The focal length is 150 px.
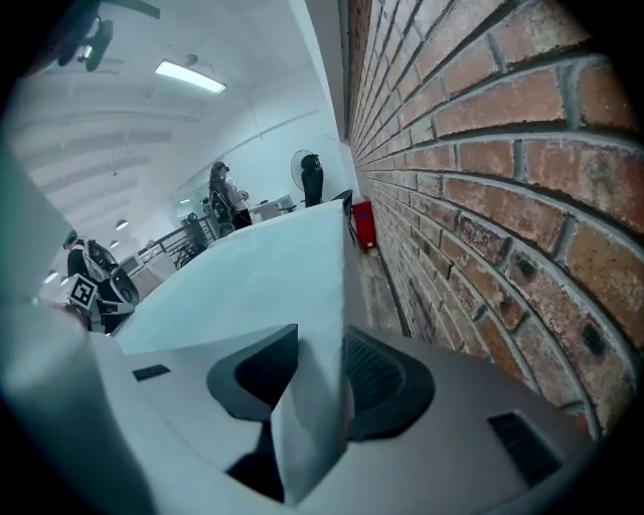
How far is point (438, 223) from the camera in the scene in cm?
30.6

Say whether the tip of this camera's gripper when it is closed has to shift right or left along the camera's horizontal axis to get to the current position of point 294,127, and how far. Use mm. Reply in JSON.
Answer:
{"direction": "left", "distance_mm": 545}

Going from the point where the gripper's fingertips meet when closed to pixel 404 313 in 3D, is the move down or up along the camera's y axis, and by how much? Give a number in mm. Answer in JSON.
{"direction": "down", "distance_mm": 302}

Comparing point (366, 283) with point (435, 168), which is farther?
point (366, 283)

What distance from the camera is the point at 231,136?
2.537 metres

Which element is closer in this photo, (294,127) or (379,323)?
(379,323)

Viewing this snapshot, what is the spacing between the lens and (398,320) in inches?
34.97

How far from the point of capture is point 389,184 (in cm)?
64.0

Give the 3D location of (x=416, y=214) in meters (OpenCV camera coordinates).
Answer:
(0.292, -0.119, 0.430)

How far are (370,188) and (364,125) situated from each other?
22.26 inches

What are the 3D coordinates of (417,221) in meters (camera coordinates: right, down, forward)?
(0.297, -0.097, 0.434)

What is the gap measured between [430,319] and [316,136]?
318.5cm

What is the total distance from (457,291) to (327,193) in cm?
300.8

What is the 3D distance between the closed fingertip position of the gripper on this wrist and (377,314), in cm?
105.5

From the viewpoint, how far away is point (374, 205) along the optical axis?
1.272 m

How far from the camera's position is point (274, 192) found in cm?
309.4

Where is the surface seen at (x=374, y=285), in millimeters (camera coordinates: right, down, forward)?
(442, 282, 1255)

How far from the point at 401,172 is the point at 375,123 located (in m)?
0.322

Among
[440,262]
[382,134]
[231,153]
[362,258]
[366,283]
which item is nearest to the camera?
[440,262]

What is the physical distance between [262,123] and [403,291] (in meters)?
3.629

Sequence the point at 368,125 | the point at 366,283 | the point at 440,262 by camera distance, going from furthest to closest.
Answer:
the point at 366,283
the point at 368,125
the point at 440,262

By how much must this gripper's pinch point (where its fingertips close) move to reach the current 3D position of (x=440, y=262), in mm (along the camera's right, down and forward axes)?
(299, -29, 219)

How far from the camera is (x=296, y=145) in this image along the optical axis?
8.439ft

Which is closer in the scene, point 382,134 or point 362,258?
point 382,134

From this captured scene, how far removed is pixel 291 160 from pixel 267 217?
56.74 inches

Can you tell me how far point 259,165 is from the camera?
2840 millimetres

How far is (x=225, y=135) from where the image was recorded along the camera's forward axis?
2525 mm
